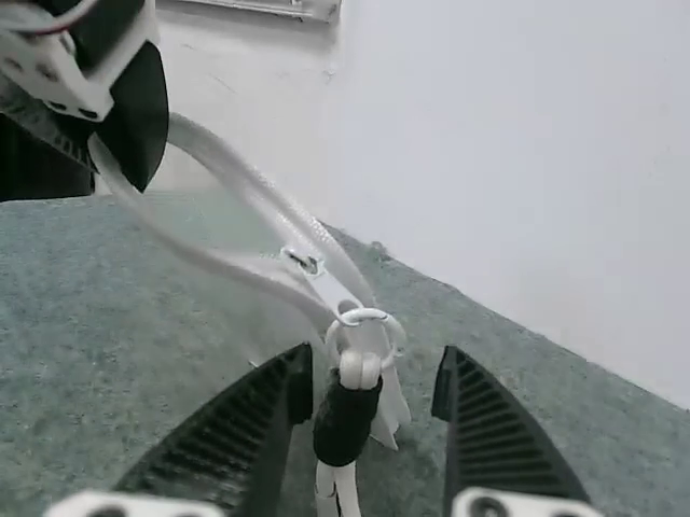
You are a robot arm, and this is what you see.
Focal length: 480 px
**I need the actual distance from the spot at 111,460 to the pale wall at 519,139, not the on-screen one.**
Looks like 39.8 cm.

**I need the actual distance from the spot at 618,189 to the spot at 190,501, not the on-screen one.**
Looks like 41.1 cm.

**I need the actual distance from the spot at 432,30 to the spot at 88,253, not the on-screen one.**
Looks like 39.5 cm.

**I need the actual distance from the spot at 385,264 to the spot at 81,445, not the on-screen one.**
Looks like 34.2 cm.

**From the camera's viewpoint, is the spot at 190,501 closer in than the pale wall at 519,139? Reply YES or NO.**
YES

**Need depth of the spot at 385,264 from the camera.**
Depth: 53.5 cm.

